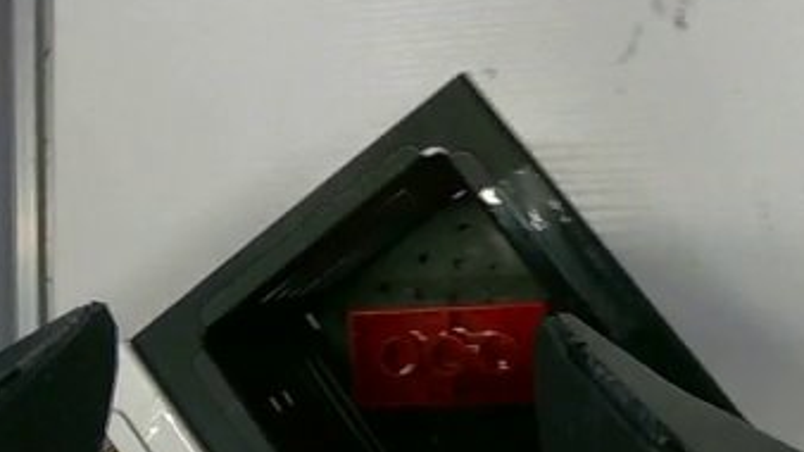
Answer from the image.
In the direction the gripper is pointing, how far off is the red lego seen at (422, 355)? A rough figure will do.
0.08 metres.
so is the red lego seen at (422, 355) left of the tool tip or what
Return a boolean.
False
